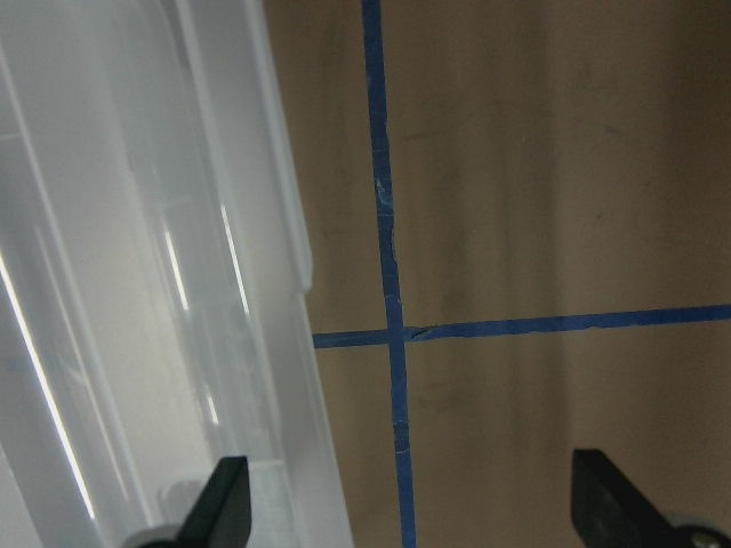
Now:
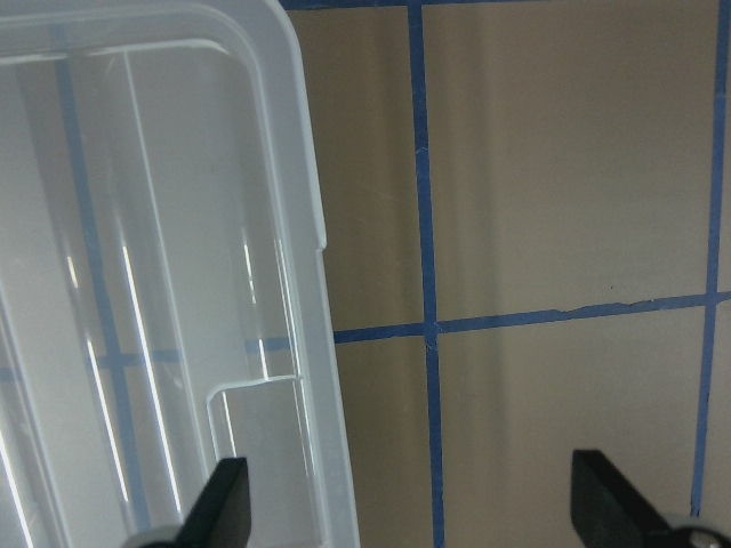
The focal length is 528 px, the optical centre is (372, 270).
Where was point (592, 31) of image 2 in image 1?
out of view
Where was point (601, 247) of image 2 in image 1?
out of view
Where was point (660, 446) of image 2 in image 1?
out of view
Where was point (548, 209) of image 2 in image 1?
out of view
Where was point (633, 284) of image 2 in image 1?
out of view
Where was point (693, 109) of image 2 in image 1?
out of view
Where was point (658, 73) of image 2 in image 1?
out of view
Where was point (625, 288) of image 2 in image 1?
out of view
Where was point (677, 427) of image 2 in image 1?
out of view
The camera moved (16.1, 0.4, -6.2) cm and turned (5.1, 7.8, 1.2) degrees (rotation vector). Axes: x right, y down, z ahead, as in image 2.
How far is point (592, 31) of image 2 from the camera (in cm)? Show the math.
In image 1: out of view, so can't triangulate
Estimated depth ≈ 38.2 cm
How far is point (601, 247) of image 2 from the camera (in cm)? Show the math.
In image 1: out of view, so can't triangulate
Estimated depth ≈ 41.7 cm
